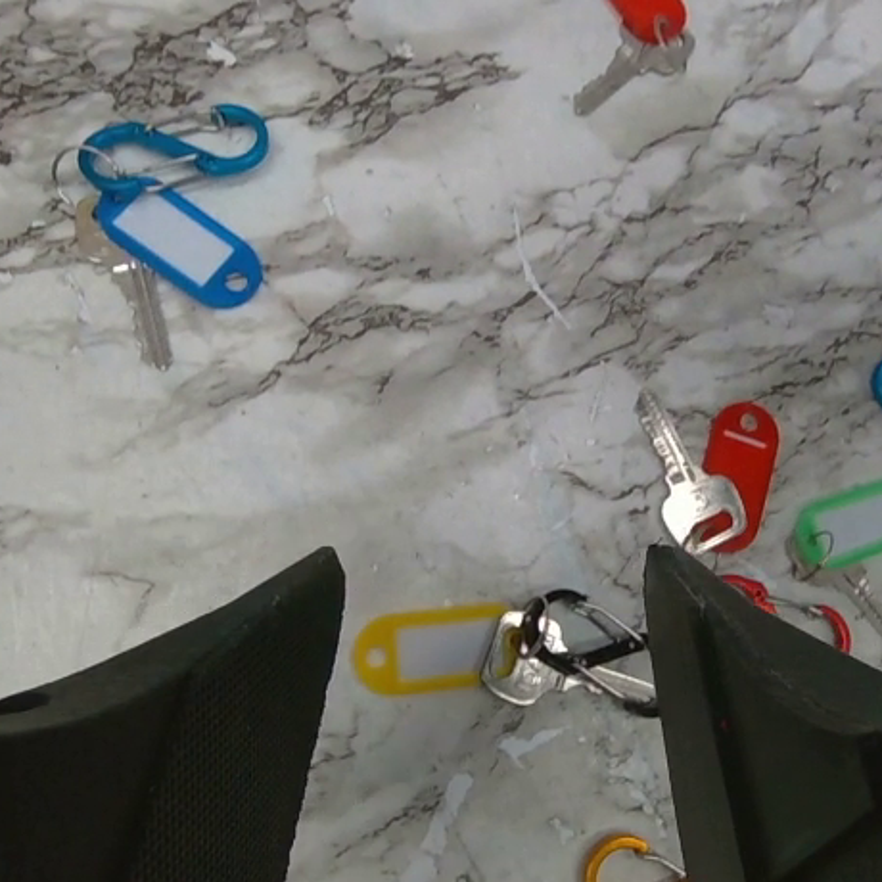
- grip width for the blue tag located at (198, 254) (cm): 2.2
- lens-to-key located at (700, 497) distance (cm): 22.9
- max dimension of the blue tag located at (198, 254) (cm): 4.5
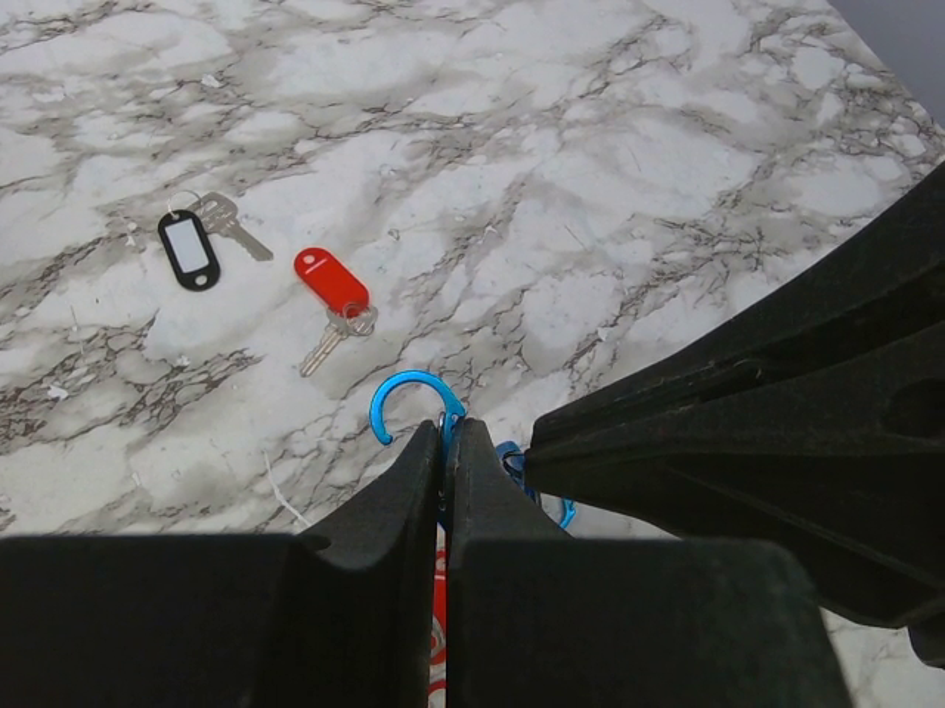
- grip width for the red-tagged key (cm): 2.0
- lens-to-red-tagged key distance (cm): 31.5
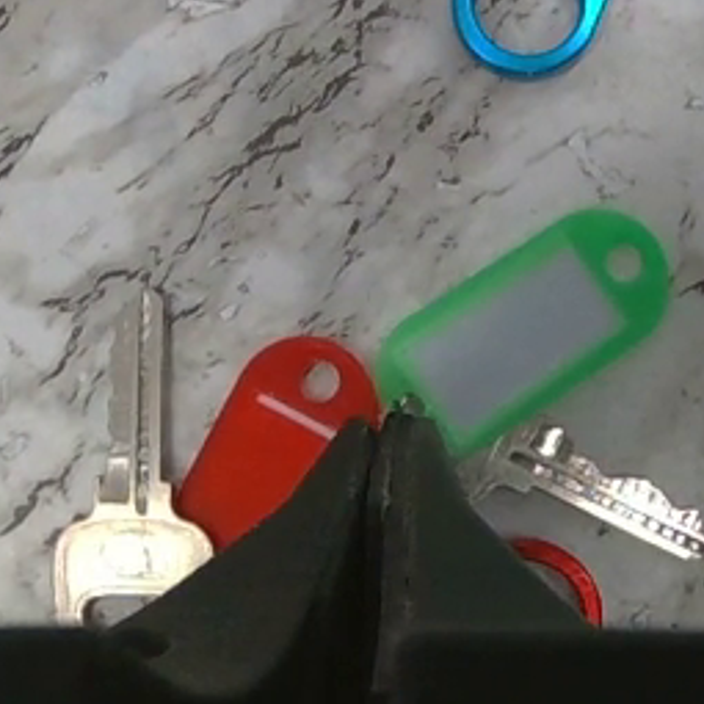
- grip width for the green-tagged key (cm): 2.2
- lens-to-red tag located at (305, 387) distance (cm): 15.8
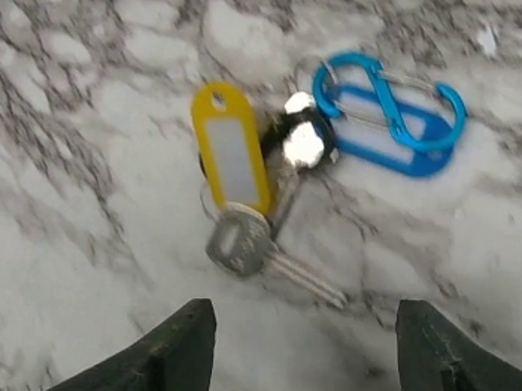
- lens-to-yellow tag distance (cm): 18.8
